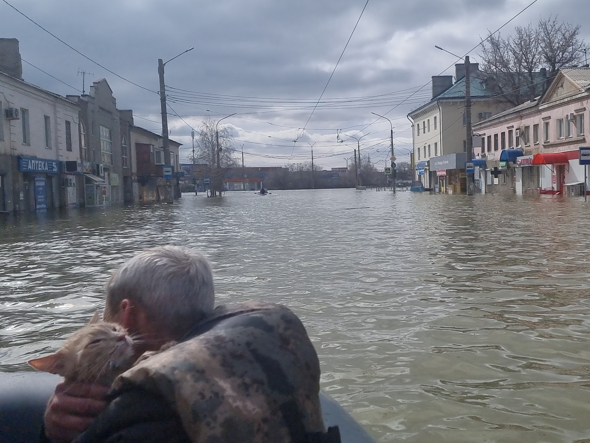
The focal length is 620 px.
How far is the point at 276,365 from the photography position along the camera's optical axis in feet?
4.76

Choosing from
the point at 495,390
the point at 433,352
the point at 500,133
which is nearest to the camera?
the point at 495,390

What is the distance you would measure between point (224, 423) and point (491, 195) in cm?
4369

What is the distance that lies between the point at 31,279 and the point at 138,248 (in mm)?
3871

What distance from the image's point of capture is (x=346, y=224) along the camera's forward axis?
758 inches

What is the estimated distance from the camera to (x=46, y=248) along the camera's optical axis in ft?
43.8

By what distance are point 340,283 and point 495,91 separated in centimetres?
5342

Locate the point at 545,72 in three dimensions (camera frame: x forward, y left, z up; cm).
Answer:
(4862, -2016, 1203)

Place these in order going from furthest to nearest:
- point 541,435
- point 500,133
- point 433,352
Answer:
point 500,133
point 433,352
point 541,435

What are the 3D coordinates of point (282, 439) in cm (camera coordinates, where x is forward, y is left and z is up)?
(142, 3, -49)

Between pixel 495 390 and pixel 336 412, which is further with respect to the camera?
pixel 495 390

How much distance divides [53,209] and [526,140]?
31490mm

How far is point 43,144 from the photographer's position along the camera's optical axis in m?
34.5

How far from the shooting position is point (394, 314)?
6129 mm

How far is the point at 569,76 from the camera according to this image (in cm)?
3713

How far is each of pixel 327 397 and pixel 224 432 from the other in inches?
55.8

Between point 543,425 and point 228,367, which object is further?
point 543,425

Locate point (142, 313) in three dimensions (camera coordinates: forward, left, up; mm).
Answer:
(1722, 407, -246)

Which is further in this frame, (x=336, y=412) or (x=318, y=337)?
(x=318, y=337)

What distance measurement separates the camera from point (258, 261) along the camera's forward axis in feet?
34.4

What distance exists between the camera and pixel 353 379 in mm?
4338

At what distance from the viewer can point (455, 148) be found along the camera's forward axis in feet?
196

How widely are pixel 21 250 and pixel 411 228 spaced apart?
9129 millimetres
